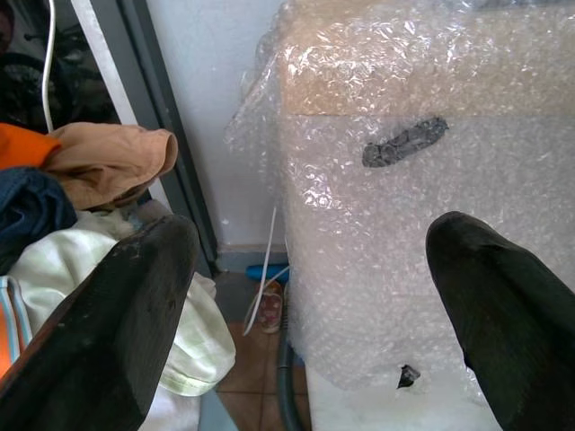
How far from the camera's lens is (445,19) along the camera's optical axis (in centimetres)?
20.0

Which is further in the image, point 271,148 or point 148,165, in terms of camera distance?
point 148,165

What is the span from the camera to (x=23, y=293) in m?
0.238

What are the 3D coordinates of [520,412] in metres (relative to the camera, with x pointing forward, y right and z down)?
(0.066, 0.042, 0.036)

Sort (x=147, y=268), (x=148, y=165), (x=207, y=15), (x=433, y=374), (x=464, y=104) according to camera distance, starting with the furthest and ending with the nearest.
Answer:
1. (x=207, y=15)
2. (x=148, y=165)
3. (x=433, y=374)
4. (x=464, y=104)
5. (x=147, y=268)

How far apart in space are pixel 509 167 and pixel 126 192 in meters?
0.375

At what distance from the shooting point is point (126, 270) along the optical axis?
6.7 centimetres

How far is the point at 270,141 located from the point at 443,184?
0.125 metres

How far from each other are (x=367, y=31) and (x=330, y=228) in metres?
0.137

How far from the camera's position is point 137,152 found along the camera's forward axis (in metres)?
0.440

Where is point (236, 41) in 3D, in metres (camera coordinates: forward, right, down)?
(0.740, -0.110, -0.355)

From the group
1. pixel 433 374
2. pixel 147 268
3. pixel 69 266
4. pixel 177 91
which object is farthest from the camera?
pixel 177 91

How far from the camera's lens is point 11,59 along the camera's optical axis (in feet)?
2.858

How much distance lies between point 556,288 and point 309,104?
19.2cm

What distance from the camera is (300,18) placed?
0.748ft

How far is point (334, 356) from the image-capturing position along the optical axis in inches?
14.75

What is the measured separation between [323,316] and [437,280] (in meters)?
0.257

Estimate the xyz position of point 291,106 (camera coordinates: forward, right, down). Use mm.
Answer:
(237, 1, -71)

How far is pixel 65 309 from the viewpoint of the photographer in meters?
0.060

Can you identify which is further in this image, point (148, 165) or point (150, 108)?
point (150, 108)

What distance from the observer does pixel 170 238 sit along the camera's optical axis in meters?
0.085

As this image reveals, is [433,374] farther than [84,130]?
No

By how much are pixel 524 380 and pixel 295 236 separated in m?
0.245
